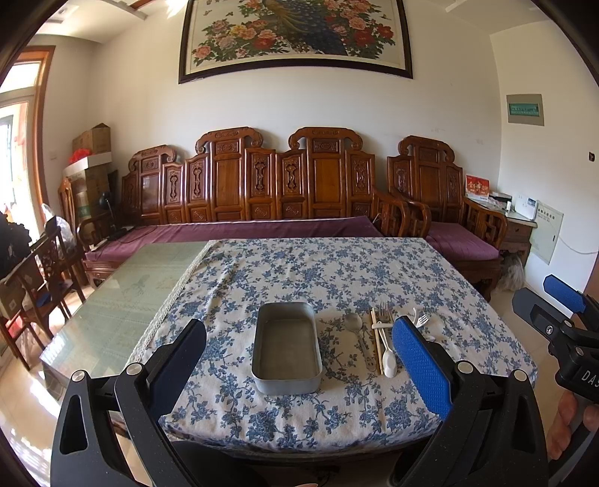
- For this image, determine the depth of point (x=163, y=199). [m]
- About 1.567 m.
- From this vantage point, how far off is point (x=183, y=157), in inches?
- 60.1 in.
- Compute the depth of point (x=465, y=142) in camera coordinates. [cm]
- 138.5 cm from the camera.
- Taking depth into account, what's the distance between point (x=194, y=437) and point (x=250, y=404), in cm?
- My estimate is 12.5 cm.
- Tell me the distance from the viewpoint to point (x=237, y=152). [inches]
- 58.4 in or so.
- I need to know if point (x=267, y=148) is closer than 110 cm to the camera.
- no
